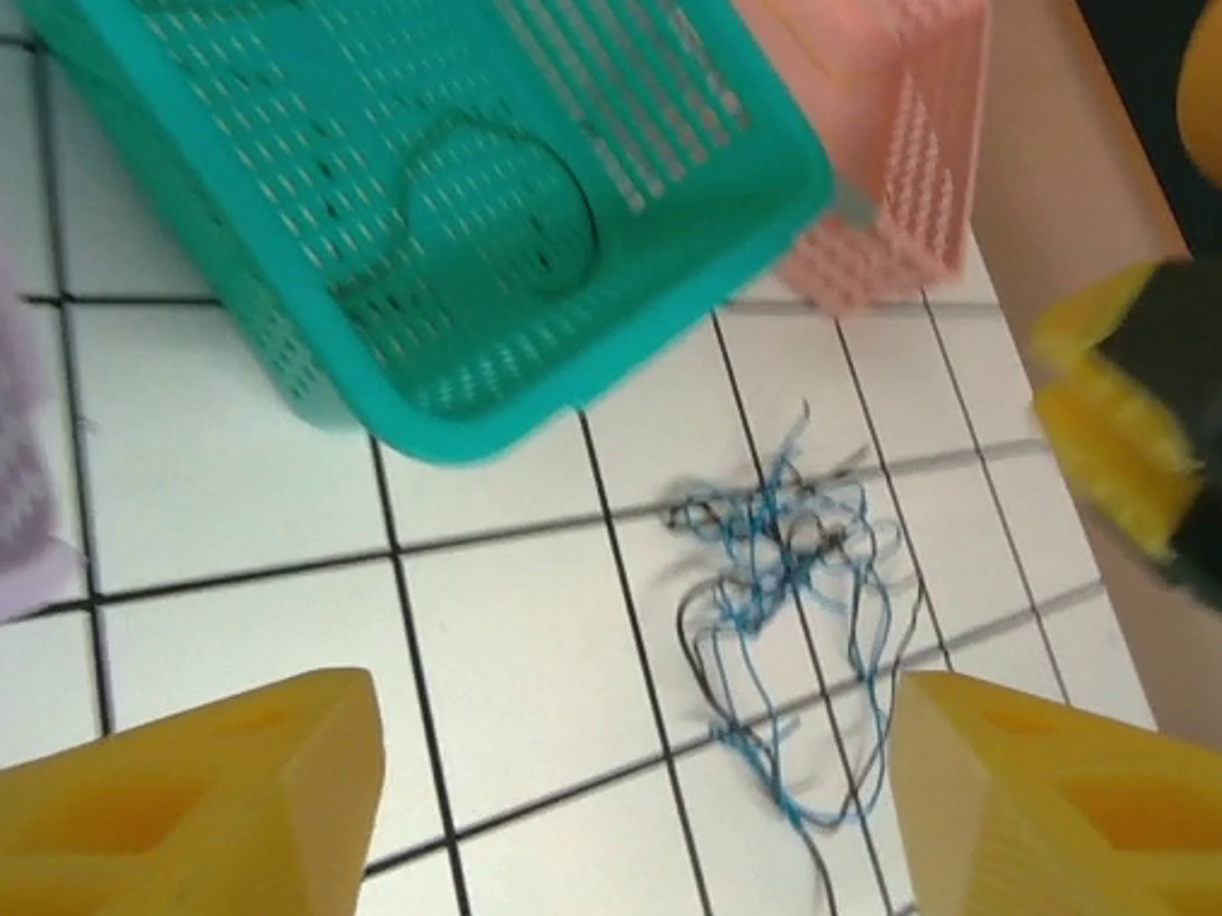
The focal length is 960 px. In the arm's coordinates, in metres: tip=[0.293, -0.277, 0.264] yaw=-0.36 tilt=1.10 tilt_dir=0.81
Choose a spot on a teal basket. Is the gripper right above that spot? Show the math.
Teal basket: at (398, 37)
Spot straight below the gripper: (103, 821)
Error right in the image ≈ 0.042 m
Error up in the image ≈ 0.327 m
Image right, in the arm's axes = (cos(yaw), sin(yaw)) = (cos(-0.36), sin(-0.36)) = (0.936, -0.352)
Image up, in the arm's axes = (-sin(yaw), cos(yaw)) = (0.352, 0.936)
Move = error right × image right + error up × image up = 0.042 × (0.936, -0.352) + 0.327 × (0.352, 0.936) = (0.154, 0.291) m
Target = tip + move = (0.293, -0.277) + (0.154, 0.291) = (0.447, 0.014) m
Length of the move = √(0.154² + 0.291²) = 0.329 m
Lined up (within 0.02 m)? 0.329 ≥ 0.02, so no
